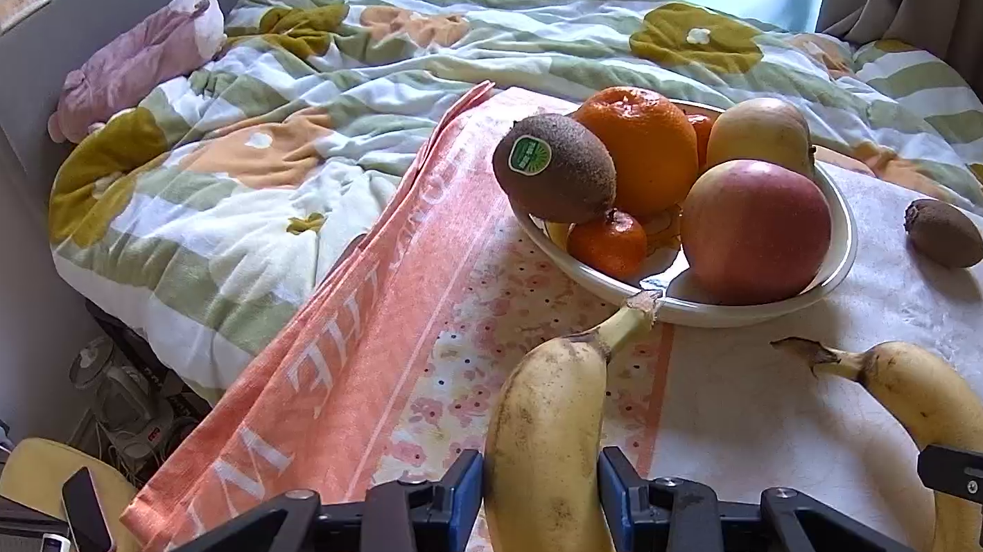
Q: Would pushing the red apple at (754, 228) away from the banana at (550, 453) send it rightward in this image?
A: Yes.
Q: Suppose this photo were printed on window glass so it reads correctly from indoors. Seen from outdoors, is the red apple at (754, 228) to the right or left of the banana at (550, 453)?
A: Left.
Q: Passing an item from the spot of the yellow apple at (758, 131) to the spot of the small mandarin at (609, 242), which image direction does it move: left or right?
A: Left.
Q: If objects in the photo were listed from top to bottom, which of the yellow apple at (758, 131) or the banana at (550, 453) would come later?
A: The banana.
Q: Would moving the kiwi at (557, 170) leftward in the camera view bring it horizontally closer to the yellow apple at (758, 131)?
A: No.
